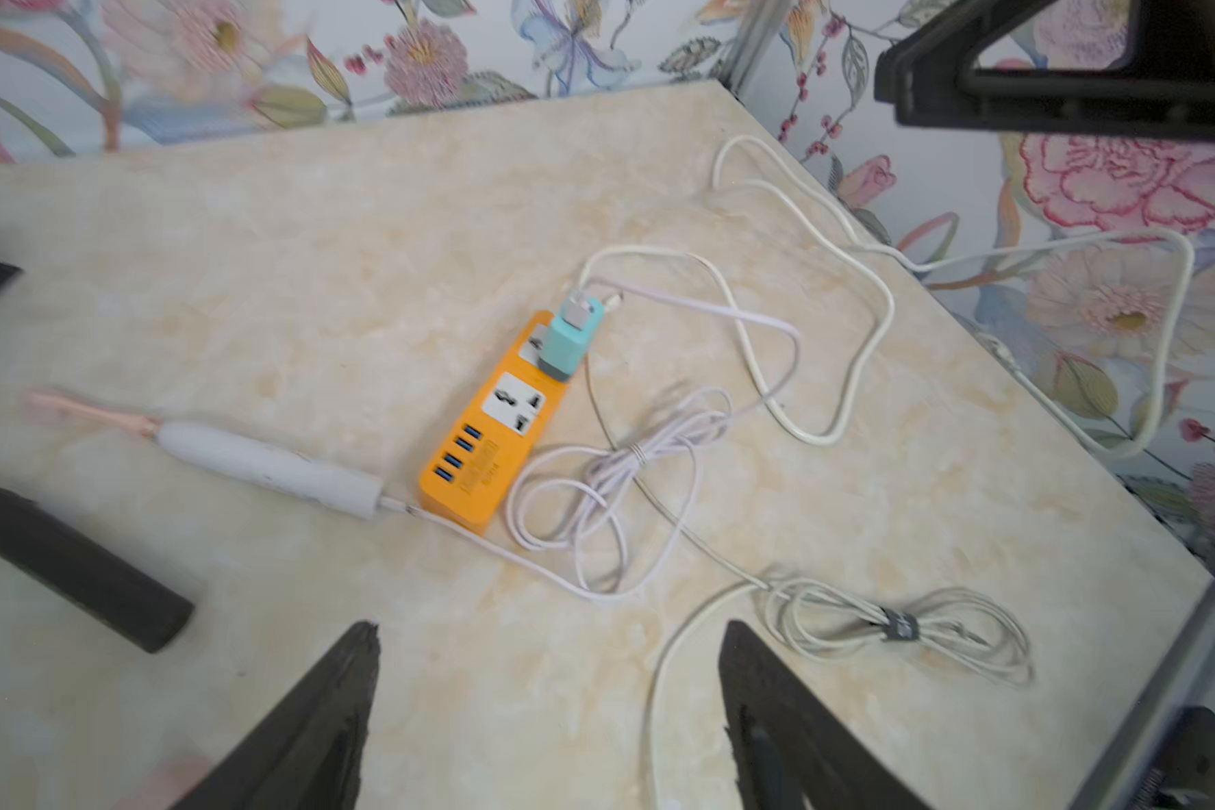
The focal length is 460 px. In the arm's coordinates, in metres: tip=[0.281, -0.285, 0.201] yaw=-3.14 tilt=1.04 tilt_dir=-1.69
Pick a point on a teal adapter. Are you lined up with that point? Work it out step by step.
Teal adapter: at (574, 323)
Going straight down, the gripper lands at: (480, 678)
Error right in the picture ≈ 0.038 m
Error up in the picture ≈ 0.178 m
Picture right, in the arm's axes = (cos(yaw), sin(yaw)) = (cos(-3.14), sin(-3.14)) = (-1.000, -0.002)
Picture up, in the arm's axes = (-sin(yaw), cos(yaw)) = (0.002, -1.000)
Move = error right × picture right + error up × picture up = 0.038 × (-1.000, -0.002) + 0.178 × (0.002, -1.000) = (-0.038, -0.178) m
New position = tip + move = (0.281, -0.285) + (-0.038, -0.178) = (0.243, -0.463) m
Distance to move = √((-0.038)² + (-0.178)²) = 0.182 m
Lined up (within 0.02 m)? 0.182 ≥ 0.02, so no
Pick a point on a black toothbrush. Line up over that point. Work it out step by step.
Black toothbrush: at (135, 606)
Going straight down, the gripper lands at: (480, 678)
Error right in the picture ≈ -0.172 m
Error up in the picture ≈ 0.027 m
Picture right, in the arm's axes = (cos(yaw), sin(yaw)) = (cos(-3.14), sin(-3.14)) = (-1.000, -0.002)
Picture up, in the arm's axes = (-sin(yaw), cos(yaw)) = (0.002, -1.000)
Move = error right × picture right + error up × picture up = -0.172 × (-1.000, -0.002) + 0.027 × (0.002, -1.000) = (0.172, -0.027) m
New position = tip + move = (0.281, -0.285) + (0.172, -0.027) = (0.453, -0.312) m
Distance to move = √(0.172² + (-0.027)²) = 0.174 m
Lined up to begin with (within 0.02 m)? 0.174 ≥ 0.02, so no
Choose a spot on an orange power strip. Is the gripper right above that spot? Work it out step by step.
Orange power strip: at (478, 460)
Going straight down, the gripper lands at: (480, 678)
Error right in the picture ≈ -0.012 m
Error up in the picture ≈ 0.108 m
Picture right, in the arm's axes = (cos(yaw), sin(yaw)) = (cos(-3.14), sin(-3.14)) = (-1.000, -0.002)
Picture up, in the arm's axes = (-sin(yaw), cos(yaw)) = (0.002, -1.000)
Move = error right × picture right + error up × picture up = -0.012 × (-1.000, -0.002) + 0.108 × (0.002, -1.000) = (0.012, -0.108) m
New position = tip + move = (0.281, -0.285) + (0.012, -0.108) = (0.293, -0.393) m
Distance to move = √(0.012² + (-0.108)²) = 0.109 m
Lined up (within 0.02 m)? 0.109 ≥ 0.02, so no
